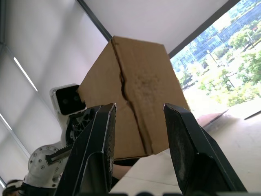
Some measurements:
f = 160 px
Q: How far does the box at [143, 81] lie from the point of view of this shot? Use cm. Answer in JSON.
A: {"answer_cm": 12.4}
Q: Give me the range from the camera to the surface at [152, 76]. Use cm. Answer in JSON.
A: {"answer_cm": 13.2}
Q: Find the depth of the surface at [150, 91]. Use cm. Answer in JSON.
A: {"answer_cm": 12.5}
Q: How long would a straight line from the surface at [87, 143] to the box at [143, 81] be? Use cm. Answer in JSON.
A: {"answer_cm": 7.4}
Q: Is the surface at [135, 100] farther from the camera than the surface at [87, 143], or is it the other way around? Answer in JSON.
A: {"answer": "surface at [135, 100]"}
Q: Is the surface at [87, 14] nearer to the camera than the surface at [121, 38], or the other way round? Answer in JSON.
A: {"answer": "surface at [121, 38]"}
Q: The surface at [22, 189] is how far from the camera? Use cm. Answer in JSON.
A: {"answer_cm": 25.2}
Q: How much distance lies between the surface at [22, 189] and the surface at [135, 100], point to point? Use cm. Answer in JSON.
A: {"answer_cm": 26.6}
